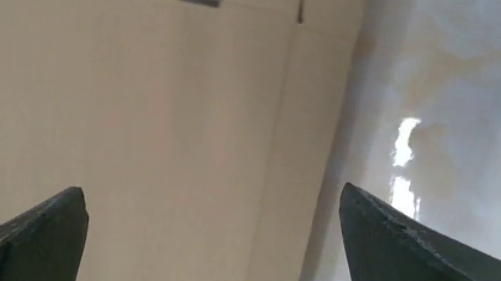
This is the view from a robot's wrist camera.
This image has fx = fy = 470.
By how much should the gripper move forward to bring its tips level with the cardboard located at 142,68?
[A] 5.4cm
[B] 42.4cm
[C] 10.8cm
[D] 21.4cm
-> C
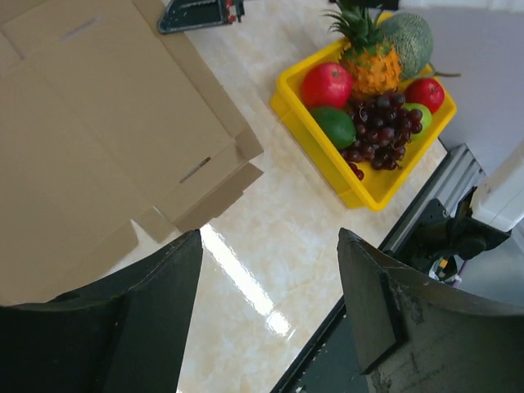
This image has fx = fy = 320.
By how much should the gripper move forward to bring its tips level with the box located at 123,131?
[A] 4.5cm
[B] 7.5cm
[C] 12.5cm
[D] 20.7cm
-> D
